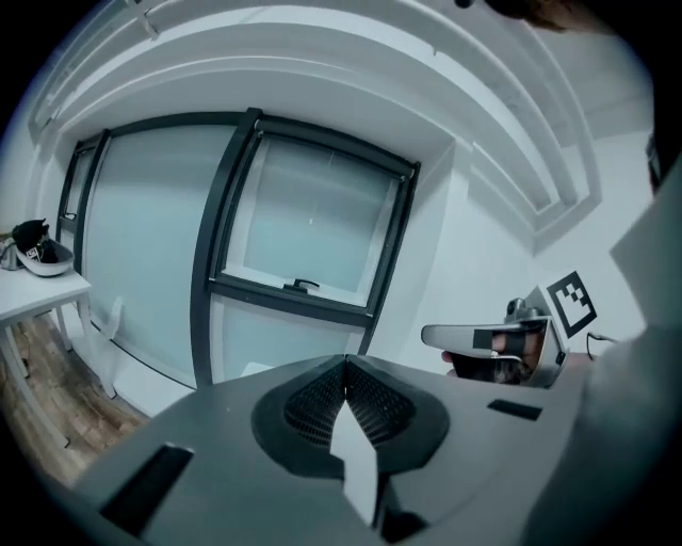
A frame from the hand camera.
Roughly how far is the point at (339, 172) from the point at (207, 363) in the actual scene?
1.294 metres.
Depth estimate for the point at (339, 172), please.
0.728 metres.
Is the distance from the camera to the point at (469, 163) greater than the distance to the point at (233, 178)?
Nope.
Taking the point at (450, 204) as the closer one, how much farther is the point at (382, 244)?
0.318 metres.
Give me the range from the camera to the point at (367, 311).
0.817 metres.
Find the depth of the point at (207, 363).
0.703 metres.
